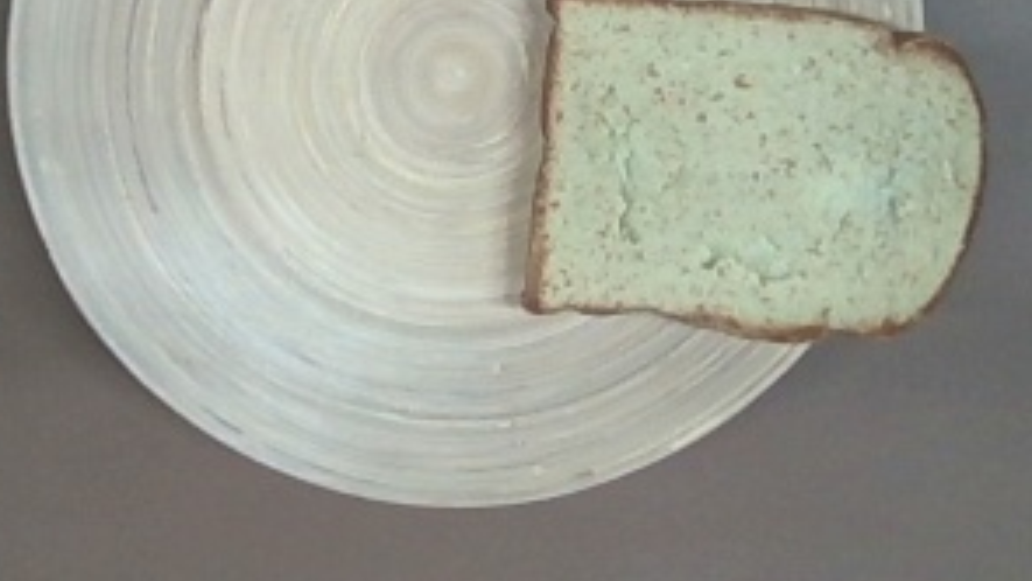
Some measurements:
Tell me the width of the bread at (764, 169) in the real world. (in cm) Roughly is fine.
=> It measures about 14 cm.
Find the distance between the bread at (764, 169) and the camera. (in cm) Roughly is fine.
=> Roughly 45 cm.
